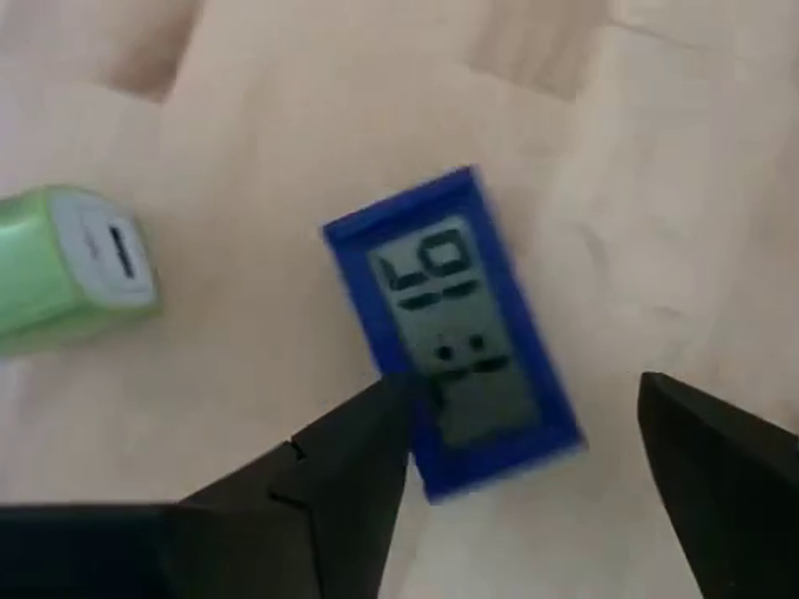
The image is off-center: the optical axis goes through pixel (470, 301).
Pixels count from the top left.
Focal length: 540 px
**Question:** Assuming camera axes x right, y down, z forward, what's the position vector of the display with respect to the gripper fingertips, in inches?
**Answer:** (-0.5, -0.5, 0.1)

